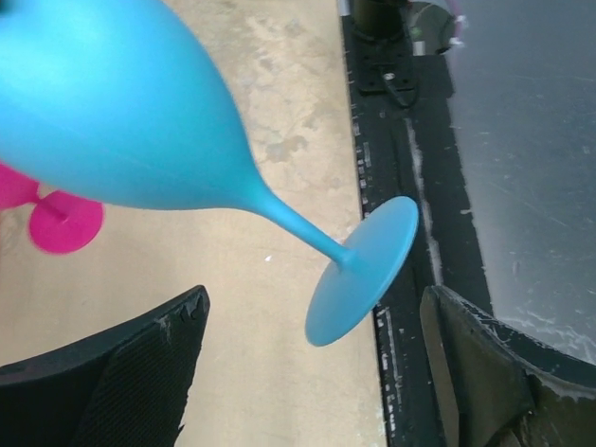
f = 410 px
* **estimated depth of the point at (239, 416) (cm):** 36
* **the point at (162, 67) or the point at (188, 244) farther away:** point at (188, 244)
* **closer to viewer the point at (189, 60) vs the point at (402, 100):** point at (189, 60)
* **depth to the point at (256, 135) (cm):** 47
* **the point at (317, 20) distance from viewpoint (cm):** 53
